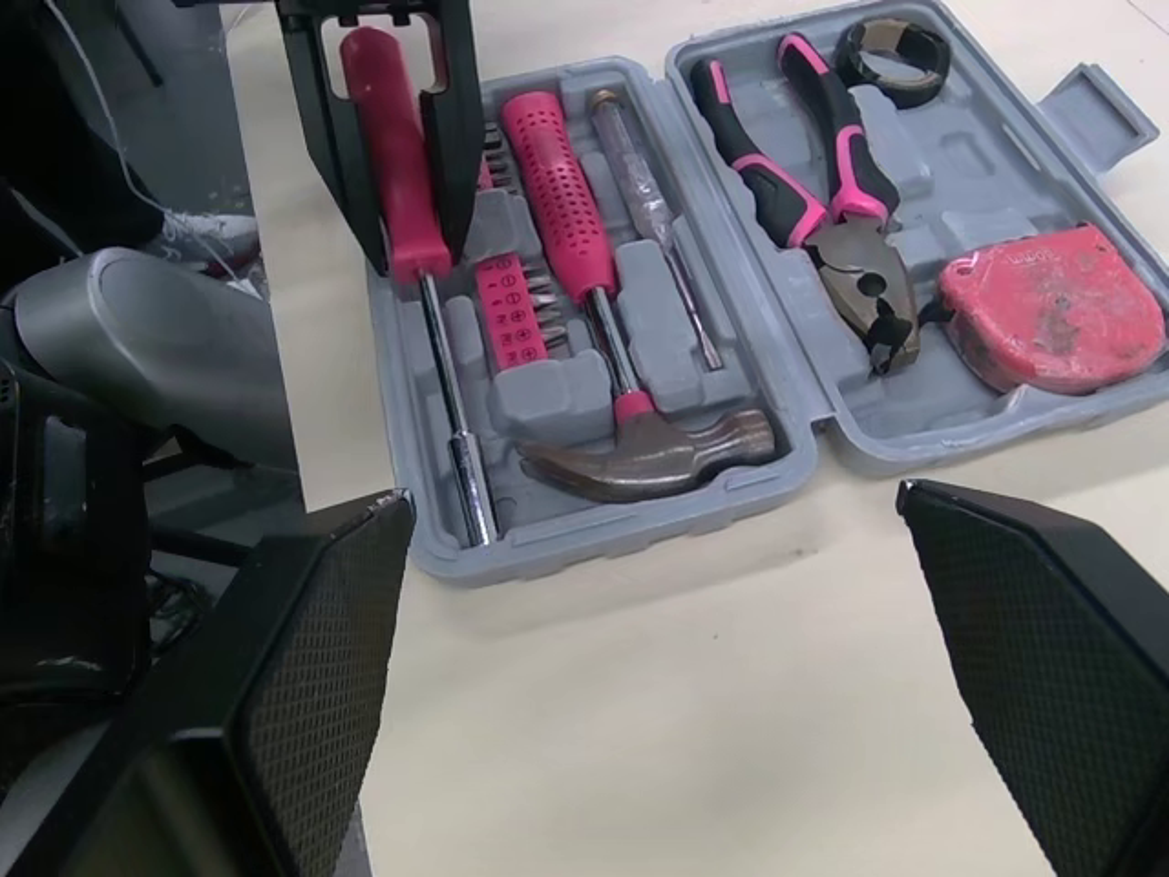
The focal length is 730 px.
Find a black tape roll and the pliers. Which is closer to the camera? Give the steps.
Black tape roll: pixel (903, 41), depth ≈ 29.6 cm
Pliers: pixel (866, 282), depth ≈ 23.9 cm
Comparison: 23.9 < 29.6
Closer to the camera: pliers
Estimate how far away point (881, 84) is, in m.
0.280
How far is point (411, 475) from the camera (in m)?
0.214
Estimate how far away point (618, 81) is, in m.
0.289
